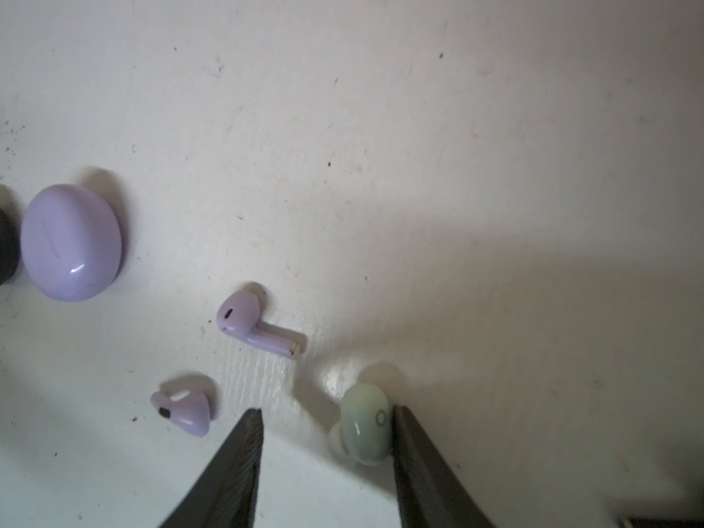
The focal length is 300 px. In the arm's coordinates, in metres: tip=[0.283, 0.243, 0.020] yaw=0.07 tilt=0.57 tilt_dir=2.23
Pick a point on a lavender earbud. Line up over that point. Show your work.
Lavender earbud: pixel (238, 316)
Going straight down, the gripper lands at: (335, 405)
Error right in the picture ≈ -0.032 m
Error up in the picture ≈ 0.031 m
Picture right, in the arm's axes = (cos(yaw), sin(yaw)) = (cos(0.07), sin(0.07)) = (0.998, 0.070)
Picture up, in the arm's axes = (-sin(yaw), cos(yaw)) = (-0.070, 0.998)
Move = error right * picture right + error up * picture up = -0.032 * (0.998, 0.070) + 0.031 * (-0.070, 0.998) = (-0.034, 0.029) m
Goal = tip + move = (0.283, 0.243) + (-0.034, 0.029) = (0.249, 0.272) m
Distance to move = sqrt((-0.034)^2 + 0.029^2) = 0.045 m
Lined up before moving (within 0.02 m)? 0.045 >= 0.02, so no
